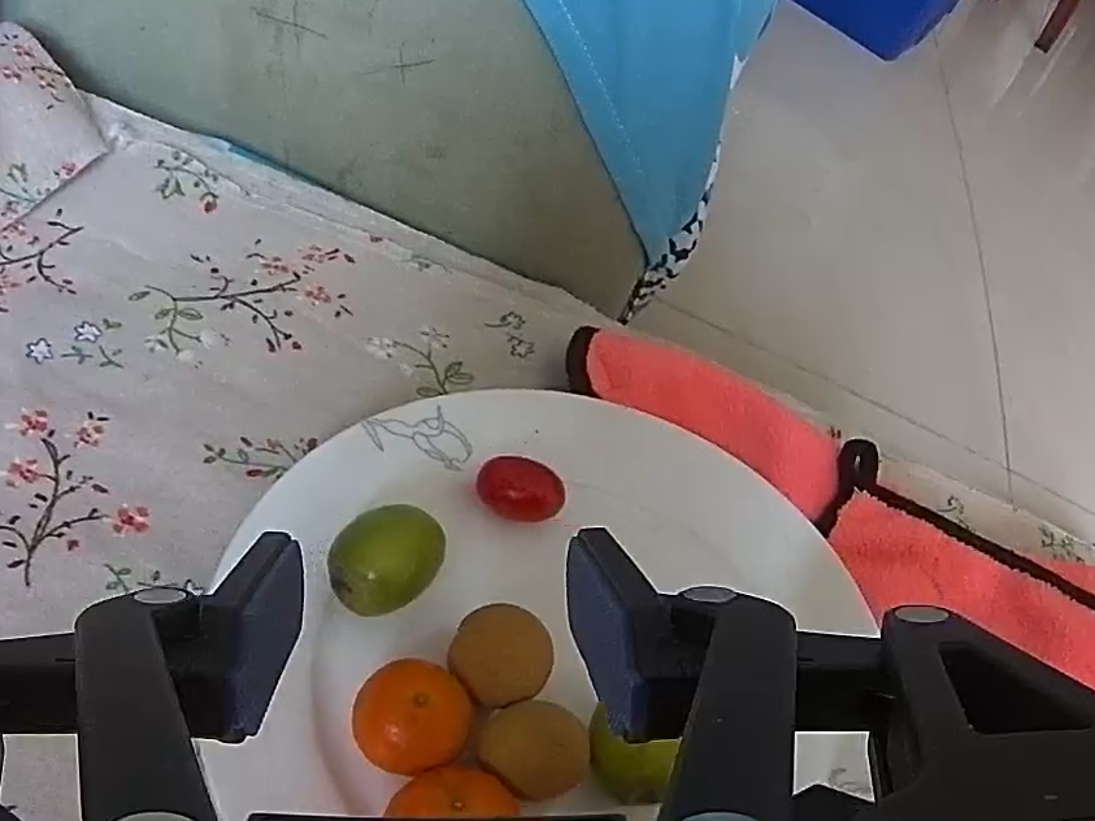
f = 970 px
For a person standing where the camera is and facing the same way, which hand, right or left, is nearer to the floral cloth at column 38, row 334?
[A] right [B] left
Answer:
B
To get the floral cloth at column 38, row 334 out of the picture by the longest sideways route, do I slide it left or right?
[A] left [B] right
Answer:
B
